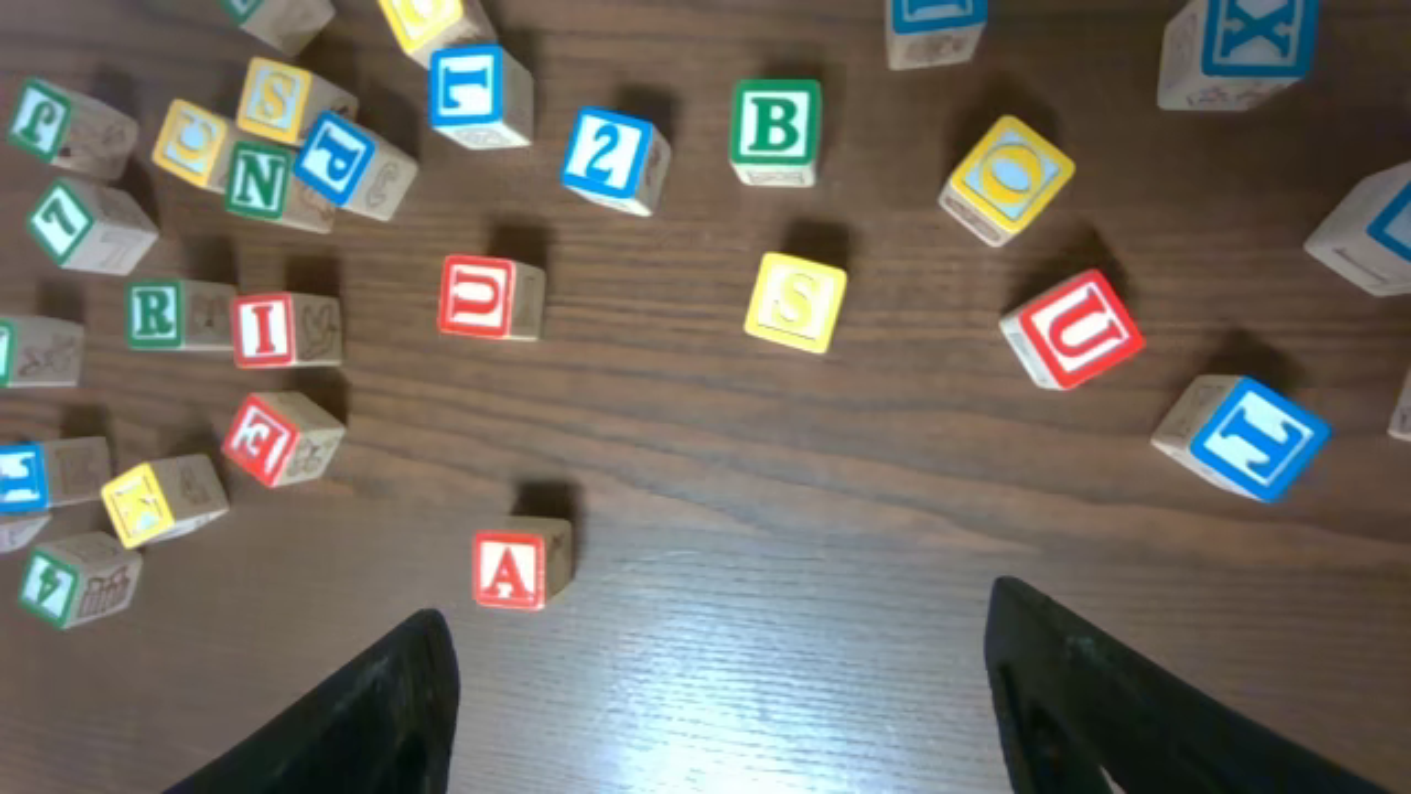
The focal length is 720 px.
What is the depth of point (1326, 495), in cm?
24.8
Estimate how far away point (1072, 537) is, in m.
0.264
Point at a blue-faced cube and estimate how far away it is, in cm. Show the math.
Pixel: (1237, 433)
Endpoints: (1213, 481), (1269, 388)
Size in pixels = sqrt((1269 - 1213)^2 + (481 - 388)^2) = 109 px
Actual size ≈ 3.3 cm
Distance from the camera = focal length * actual size / size in pixels = 720 * 3.3 / 109 = 21.8 cm
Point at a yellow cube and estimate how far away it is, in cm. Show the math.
Pixel: (801, 287)
Endpoints: (754, 291), (837, 313)
Size in pixels = sqrt((837 - 754)^2 + (313 - 291)^2) = 86 px
Actual size ≈ 3.0 cm
Distance from the camera = focal length * actual size / size in pixels = 720 * 3.0 / 86 = 25.1 cm
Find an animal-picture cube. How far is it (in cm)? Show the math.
Pixel: (481, 84)
Endpoints: (428, 97), (532, 97)
Size in pixels = 532 - 428 = 104 px
Actual size ≈ 4.0 cm
Distance from the camera = focal length * actual size / size in pixels = 720 * 4.0 / 104 = 27.7 cm
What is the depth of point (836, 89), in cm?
27.5
